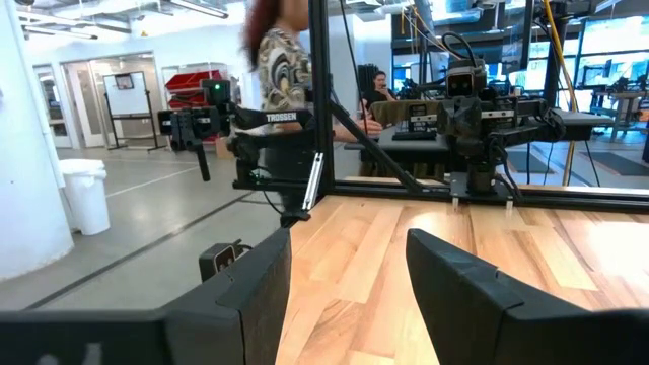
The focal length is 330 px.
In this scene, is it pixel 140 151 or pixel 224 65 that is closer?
pixel 224 65

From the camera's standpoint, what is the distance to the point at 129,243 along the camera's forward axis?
8.585 feet

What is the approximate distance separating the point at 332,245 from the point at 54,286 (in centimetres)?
236.1

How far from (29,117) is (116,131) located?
140.67 inches

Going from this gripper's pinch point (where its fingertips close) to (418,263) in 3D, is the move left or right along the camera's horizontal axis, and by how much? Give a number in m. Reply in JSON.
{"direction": "right", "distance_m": 0.018}

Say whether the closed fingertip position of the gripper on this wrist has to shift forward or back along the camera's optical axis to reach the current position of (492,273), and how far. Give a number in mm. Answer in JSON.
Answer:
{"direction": "back", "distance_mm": 37}

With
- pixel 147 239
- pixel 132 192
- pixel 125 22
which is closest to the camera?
pixel 147 239

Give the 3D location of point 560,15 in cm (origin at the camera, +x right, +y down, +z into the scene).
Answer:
(82.6, -58.0, 112.7)

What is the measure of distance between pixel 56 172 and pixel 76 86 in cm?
391.6

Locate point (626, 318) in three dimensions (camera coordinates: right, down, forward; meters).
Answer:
(0.036, 0.016, 0.038)

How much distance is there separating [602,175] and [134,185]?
209.48 inches

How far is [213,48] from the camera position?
508.1cm

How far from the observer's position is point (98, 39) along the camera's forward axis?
5.101 m

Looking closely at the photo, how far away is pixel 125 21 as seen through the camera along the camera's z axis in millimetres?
5045

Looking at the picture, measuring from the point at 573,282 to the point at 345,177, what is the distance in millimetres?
578

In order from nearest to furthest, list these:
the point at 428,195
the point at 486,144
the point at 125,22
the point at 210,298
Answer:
the point at 210,298 → the point at 486,144 → the point at 428,195 → the point at 125,22

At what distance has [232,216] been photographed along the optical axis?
10.240ft

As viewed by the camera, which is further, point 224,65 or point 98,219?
point 224,65

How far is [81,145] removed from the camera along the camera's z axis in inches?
217.93

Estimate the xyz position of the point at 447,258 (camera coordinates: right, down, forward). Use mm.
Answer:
(31, 18, 82)

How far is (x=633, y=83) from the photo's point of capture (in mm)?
4215

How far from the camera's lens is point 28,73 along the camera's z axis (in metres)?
2.058

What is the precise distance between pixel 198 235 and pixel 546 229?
102.32 inches

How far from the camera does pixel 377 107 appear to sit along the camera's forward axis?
79.04 inches

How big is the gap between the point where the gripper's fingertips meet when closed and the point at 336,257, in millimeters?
406

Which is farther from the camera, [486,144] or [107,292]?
[107,292]

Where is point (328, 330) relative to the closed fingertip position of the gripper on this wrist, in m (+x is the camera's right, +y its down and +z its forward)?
(-0.003, 0.140, 0.247)
